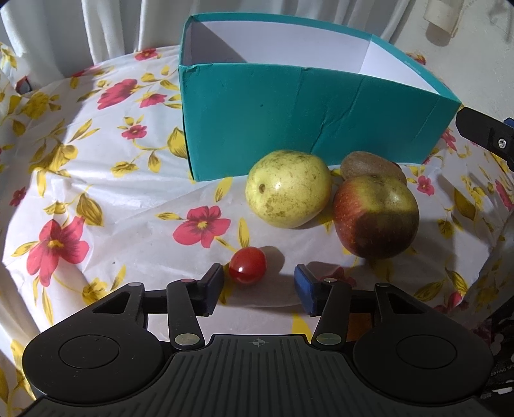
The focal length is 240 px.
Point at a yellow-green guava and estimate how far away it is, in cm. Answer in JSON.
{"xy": [288, 188], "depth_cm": 15.0}
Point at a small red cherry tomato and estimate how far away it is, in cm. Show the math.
Location: (247, 265)
Opposite edges: (246, 285), (248, 246)
Apparent size = sqrt((248 - 246)^2 + (285 - 246)^2) = 39 px
Actual size ≈ 2.6 cm
Depth = focal length * actual size / apparent size = 240 * 2.6 / 39 = 16.0 cm
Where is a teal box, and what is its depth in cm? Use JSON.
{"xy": [289, 122], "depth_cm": 17.2}
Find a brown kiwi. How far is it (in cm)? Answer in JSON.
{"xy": [369, 166], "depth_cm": 19.1}
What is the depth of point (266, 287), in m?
0.17
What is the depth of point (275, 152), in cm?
17.3
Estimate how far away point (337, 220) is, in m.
0.17
